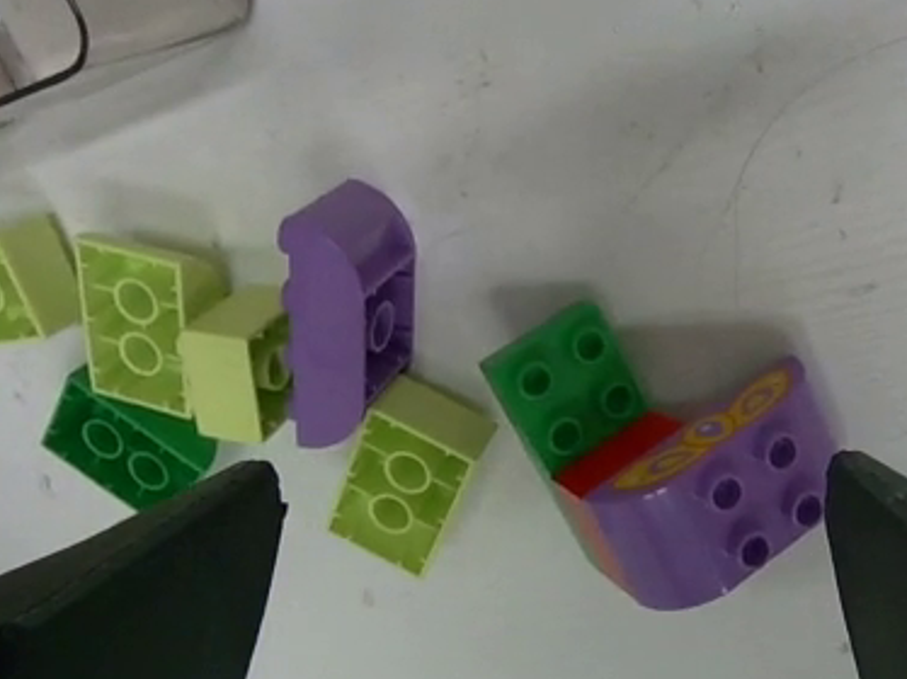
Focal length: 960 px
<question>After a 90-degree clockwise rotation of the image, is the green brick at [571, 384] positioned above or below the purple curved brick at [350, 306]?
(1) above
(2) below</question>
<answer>(2) below</answer>
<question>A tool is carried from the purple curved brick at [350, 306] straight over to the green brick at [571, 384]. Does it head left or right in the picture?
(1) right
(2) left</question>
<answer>(1) right</answer>
